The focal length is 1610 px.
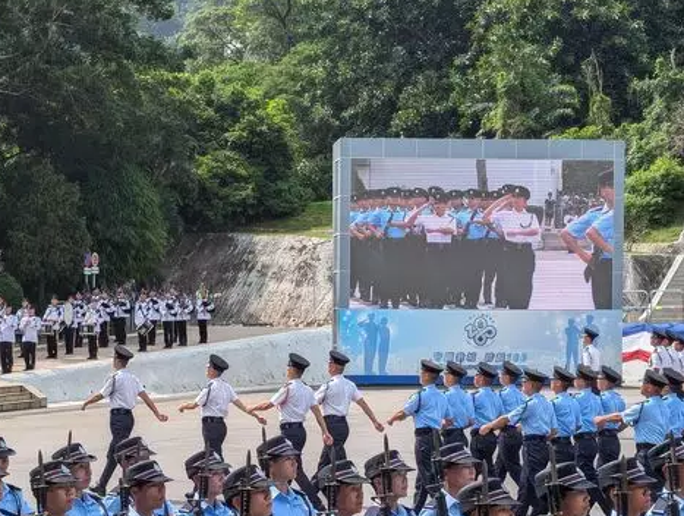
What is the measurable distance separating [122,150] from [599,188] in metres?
19.0

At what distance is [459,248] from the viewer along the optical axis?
35.2 metres

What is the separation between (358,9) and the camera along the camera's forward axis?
64281 millimetres

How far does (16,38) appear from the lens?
4609cm

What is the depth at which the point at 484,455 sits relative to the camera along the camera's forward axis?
18.9 m

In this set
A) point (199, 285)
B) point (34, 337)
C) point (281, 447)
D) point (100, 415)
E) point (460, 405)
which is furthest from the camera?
point (199, 285)

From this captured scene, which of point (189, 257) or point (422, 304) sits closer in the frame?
point (422, 304)

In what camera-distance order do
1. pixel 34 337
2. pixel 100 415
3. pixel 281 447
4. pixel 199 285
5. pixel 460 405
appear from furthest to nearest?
pixel 199 285 → pixel 34 337 → pixel 100 415 → pixel 460 405 → pixel 281 447

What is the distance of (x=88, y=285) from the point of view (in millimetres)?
48142

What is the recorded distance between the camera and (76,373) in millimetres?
35157

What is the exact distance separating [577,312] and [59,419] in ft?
38.0

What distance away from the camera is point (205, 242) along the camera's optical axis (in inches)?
2326

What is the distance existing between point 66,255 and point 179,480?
2707 cm

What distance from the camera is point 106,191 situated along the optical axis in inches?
1971

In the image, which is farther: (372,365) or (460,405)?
(372,365)

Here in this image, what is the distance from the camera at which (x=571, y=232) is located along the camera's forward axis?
1392 inches

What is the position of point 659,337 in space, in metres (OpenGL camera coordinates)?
(5.19, -1.32, -26.70)

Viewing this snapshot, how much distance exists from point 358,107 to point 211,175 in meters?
8.16

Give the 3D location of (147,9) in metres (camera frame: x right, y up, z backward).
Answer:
(-6.20, 7.88, -51.56)

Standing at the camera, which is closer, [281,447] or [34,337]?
[281,447]

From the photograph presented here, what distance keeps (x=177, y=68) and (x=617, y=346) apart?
2702 centimetres

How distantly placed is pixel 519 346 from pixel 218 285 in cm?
2426

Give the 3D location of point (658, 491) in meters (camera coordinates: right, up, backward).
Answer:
(1.73, -1.28, -8.88)
